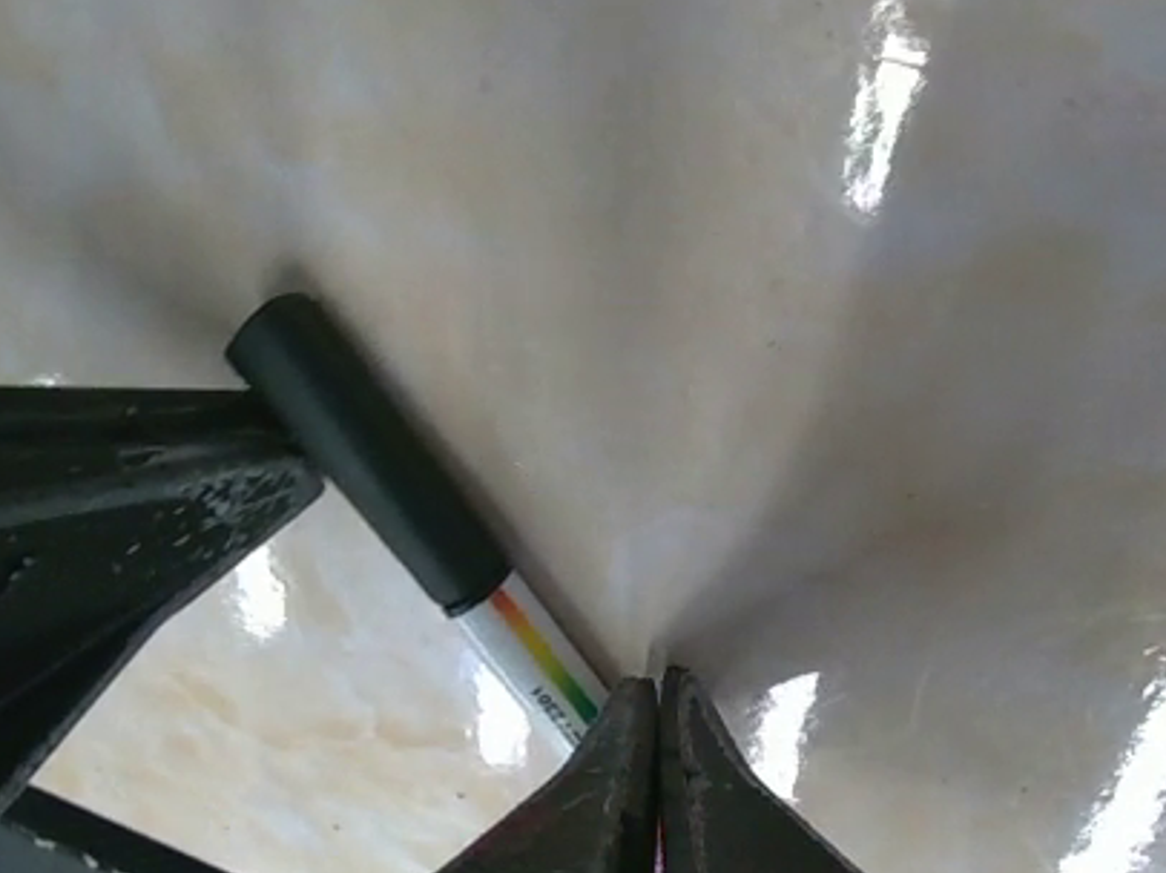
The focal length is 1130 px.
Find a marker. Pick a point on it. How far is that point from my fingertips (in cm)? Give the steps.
Where the fingertips would meet: pixel (660, 696), depth: about 14.9 cm
Marker: pixel (297, 360), depth: about 13.5 cm
Ahead = object depth - fingertip depth = 13.5 - 14.9 = -1.4 cm
Right of the fingertips: about -4.3 cm
Down from the fingertips: about -4.2 cm
Straight-line distance = sqrt(ahead^2 + right^2 + down^2) = sqrt((-1.4)^2 + (-4.3)^2 + (-4.2)^2) = 6.2 cm
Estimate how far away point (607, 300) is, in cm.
12.1
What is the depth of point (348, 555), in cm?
16.2
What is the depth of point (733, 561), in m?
0.135
